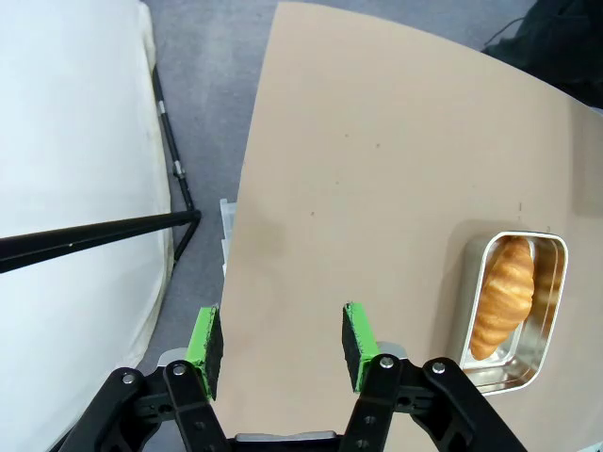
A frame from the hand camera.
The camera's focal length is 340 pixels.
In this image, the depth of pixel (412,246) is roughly 13.5 in.
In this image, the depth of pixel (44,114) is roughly 24.0 in.
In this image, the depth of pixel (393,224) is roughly 13.4 in.
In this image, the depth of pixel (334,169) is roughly 13.1 in.
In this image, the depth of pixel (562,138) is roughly 13.3 in.
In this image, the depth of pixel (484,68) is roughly 12.8 in.
